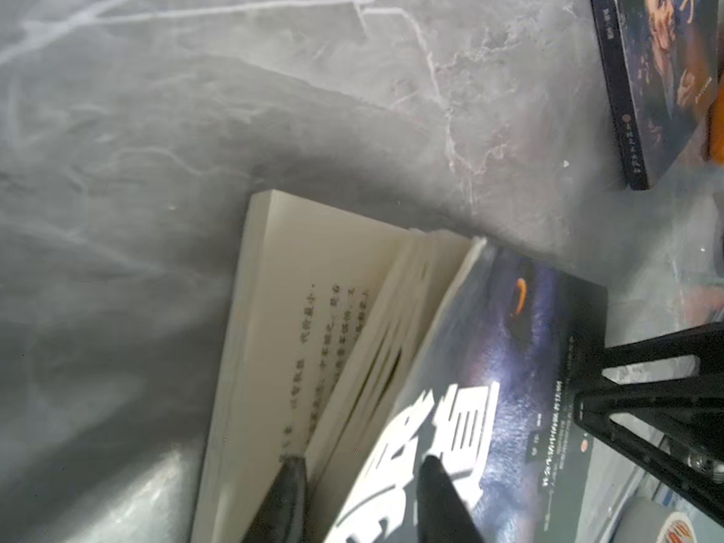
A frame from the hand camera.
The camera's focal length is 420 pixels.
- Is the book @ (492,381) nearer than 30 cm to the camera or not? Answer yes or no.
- Yes.
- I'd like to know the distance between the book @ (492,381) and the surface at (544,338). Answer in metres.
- 0.043 m.
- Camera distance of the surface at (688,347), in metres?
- 0.213 m.
